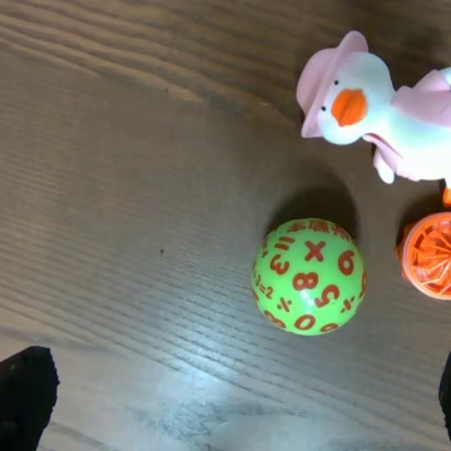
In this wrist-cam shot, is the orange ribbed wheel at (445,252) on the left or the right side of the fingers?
right
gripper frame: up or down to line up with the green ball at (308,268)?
down
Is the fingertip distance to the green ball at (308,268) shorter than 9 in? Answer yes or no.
yes
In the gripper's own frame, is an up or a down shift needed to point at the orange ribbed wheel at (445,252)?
down
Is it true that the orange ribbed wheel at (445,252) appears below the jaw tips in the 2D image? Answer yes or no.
no
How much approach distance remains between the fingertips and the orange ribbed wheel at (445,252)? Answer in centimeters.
roughly 13.5 cm
